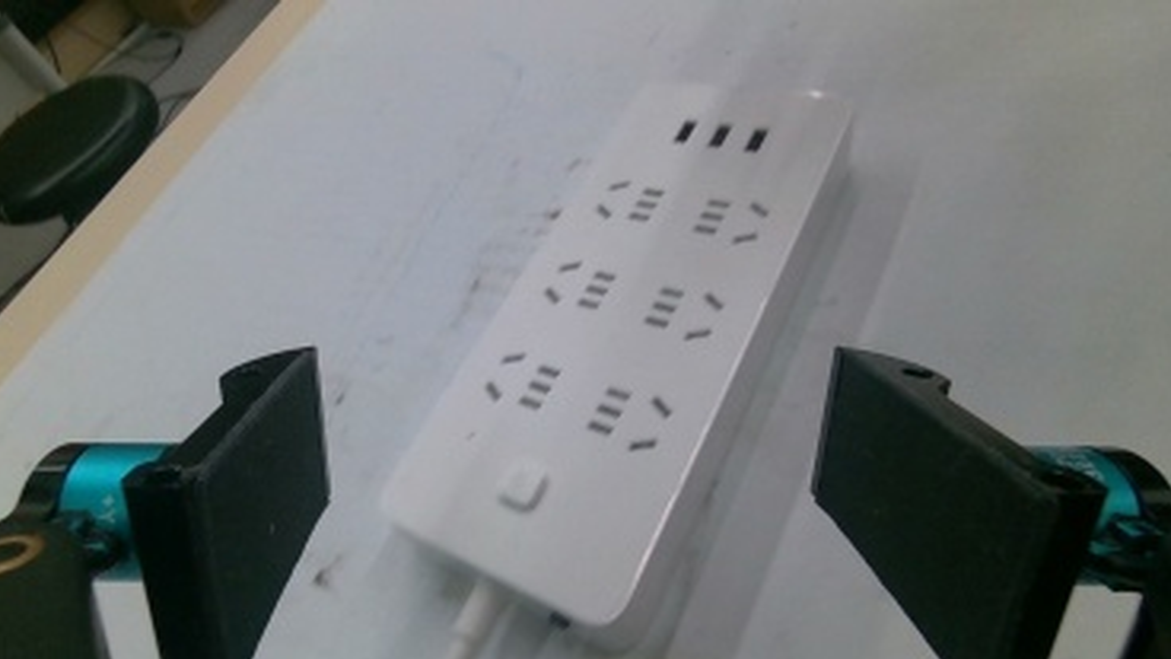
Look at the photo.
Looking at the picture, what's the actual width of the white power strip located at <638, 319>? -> approx. 0.091 meters
